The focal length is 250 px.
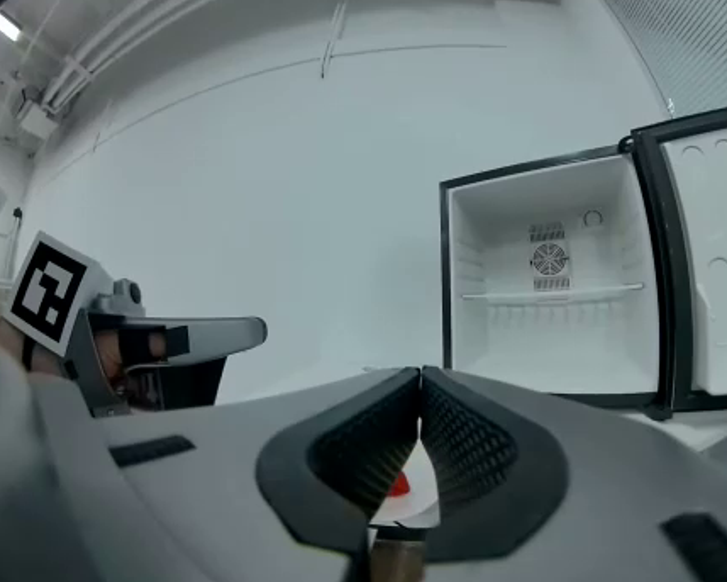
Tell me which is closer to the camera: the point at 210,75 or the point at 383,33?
the point at 383,33

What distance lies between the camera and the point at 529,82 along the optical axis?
0.720 meters

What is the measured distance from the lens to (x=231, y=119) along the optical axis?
1.175 metres

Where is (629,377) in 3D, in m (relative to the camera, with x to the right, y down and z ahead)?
(0.451, 0.181, 0.302)

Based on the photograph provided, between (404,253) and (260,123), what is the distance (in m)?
0.987

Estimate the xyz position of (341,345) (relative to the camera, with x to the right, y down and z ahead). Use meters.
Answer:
(-0.079, 0.191, 0.927)

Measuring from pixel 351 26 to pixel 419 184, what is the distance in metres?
1.146

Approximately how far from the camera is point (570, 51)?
638mm

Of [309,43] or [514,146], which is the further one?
[309,43]

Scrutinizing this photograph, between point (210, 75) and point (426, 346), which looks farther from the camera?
point (210, 75)

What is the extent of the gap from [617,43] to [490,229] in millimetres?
1065

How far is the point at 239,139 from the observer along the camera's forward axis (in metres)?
1.136

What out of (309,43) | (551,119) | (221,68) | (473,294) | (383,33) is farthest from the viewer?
(221,68)

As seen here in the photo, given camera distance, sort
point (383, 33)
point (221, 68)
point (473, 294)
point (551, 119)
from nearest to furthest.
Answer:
point (473, 294) → point (551, 119) → point (383, 33) → point (221, 68)

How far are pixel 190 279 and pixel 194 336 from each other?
1222 mm

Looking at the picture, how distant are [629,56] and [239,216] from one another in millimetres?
1783

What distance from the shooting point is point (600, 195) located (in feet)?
1.289

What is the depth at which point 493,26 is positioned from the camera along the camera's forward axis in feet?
2.537

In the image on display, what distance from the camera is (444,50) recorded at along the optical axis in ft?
2.787

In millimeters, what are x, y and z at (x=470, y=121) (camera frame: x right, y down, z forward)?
(399, -665, 806)

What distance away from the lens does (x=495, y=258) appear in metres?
0.631

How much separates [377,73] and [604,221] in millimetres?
1136

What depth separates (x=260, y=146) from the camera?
3.571 feet
